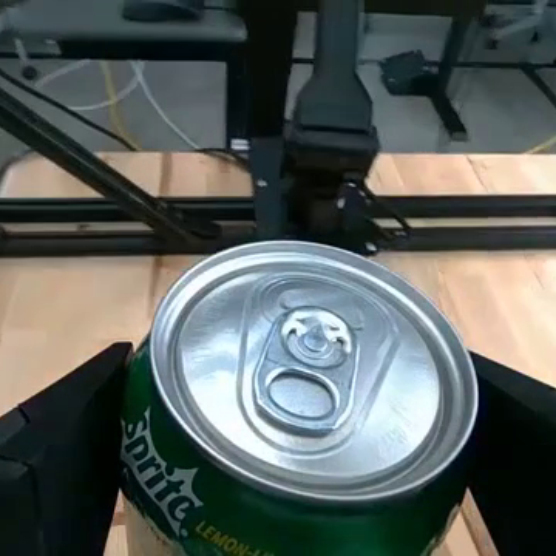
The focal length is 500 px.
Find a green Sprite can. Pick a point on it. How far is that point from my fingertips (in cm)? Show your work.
Where the fingertips would meet: pixel (299, 362), depth ~ 10.9 cm
Green Sprite can: pixel (300, 402), depth ~ 7.7 cm
Ahead = object depth - fingertip depth = 7.7 - 10.9 = -3.2 cm
Right of the fingertips ~ -0.3 cm
Down from the fingertips ~ 0.1 cm
Distance = sqrt(ahead**2 + right**2 + down**2) = sqrt((-3.2)**2 + (-0.3)**2 + 0.1**2) = 3.2 cm
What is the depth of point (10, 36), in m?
2.591
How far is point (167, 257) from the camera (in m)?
0.532
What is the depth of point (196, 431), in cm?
7.3
